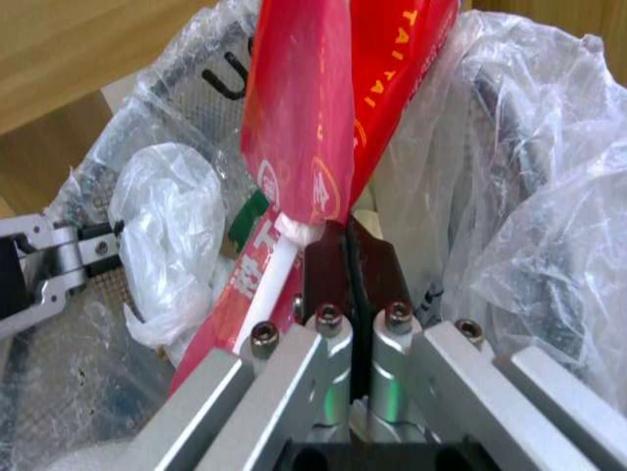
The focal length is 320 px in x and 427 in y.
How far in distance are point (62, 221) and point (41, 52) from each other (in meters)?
0.20

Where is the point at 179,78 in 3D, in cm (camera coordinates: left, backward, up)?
(7.1, -16.8, 6.2)

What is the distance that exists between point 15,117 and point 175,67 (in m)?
0.25

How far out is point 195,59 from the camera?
0.17 m

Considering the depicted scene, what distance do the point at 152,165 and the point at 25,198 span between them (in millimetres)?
250

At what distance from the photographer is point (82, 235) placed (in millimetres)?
173

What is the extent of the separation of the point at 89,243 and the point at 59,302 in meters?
0.03

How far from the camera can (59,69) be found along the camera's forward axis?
0.29 metres

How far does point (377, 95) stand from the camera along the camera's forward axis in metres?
0.13

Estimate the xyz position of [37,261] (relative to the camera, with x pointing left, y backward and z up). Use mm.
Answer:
(139, -159, -11)

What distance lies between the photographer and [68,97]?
30.6 cm

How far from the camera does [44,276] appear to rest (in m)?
0.16

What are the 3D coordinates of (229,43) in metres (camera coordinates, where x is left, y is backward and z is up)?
(0.045, -0.171, 0.077)

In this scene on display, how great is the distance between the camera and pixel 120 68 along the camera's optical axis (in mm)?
306

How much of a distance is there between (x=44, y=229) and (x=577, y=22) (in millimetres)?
541

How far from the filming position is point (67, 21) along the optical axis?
0.928 feet

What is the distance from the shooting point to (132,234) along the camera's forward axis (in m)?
0.17
